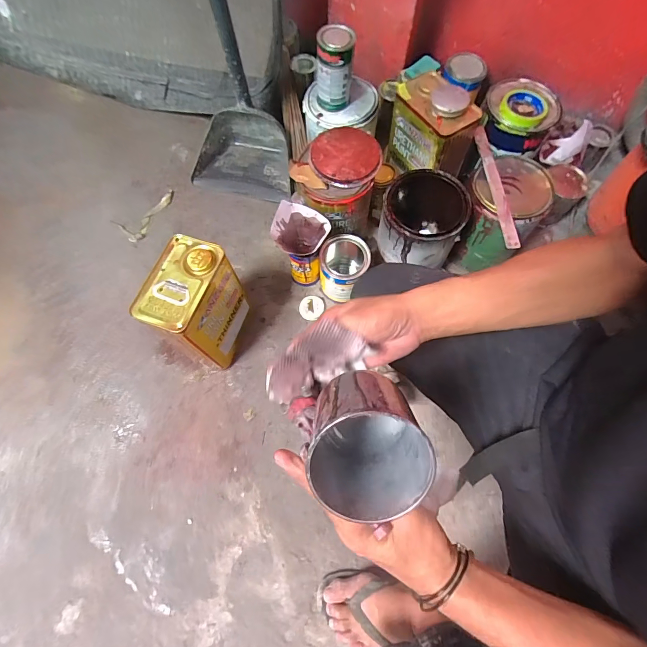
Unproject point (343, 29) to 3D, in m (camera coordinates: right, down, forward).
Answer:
(0.036, -0.527, 0.644)

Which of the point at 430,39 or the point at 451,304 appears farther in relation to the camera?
the point at 430,39

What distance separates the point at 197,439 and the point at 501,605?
60.3cm

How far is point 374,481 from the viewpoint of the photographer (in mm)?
265

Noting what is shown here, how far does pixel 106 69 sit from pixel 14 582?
3.878 feet

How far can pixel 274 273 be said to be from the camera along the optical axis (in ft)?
2.871

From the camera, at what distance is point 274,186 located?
0.934 metres

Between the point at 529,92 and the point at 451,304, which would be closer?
the point at 451,304

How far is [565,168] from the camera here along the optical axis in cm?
78.3

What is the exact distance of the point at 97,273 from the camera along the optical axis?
84.3 cm

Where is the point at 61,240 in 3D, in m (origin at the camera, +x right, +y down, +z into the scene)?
(-0.638, -0.203, 0.876)

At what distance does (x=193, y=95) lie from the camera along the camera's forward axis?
94.9cm

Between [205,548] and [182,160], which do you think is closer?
[205,548]

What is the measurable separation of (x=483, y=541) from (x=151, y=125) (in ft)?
4.125

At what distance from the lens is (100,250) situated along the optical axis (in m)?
0.860

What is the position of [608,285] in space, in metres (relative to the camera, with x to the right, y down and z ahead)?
(0.277, -0.037, 0.349)

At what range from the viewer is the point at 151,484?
27.69 inches

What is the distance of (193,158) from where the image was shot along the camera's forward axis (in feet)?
3.239

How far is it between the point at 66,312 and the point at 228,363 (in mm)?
402

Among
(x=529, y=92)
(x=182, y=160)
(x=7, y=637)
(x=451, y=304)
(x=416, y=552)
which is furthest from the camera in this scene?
(x=182, y=160)

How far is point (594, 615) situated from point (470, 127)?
72.1 cm

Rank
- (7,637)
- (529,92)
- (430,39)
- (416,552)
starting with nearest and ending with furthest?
(416,552) → (7,637) → (529,92) → (430,39)

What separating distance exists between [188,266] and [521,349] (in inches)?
20.12
